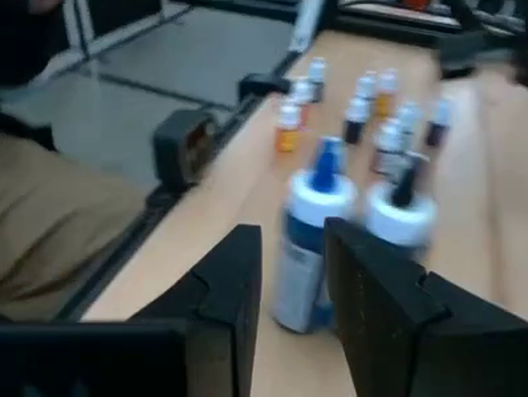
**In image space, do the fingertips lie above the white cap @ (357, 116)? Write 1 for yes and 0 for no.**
0

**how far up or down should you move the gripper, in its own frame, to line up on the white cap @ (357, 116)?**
4.5 cm down

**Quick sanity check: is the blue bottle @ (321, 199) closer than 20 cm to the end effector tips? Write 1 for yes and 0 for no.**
1

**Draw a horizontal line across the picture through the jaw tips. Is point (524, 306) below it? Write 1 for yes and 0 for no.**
1

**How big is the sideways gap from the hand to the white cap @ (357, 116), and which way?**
8.5 cm right

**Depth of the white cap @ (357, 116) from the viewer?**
approx. 39.5 cm

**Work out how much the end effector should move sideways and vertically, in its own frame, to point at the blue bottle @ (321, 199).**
2.1 cm right and 3.0 cm down

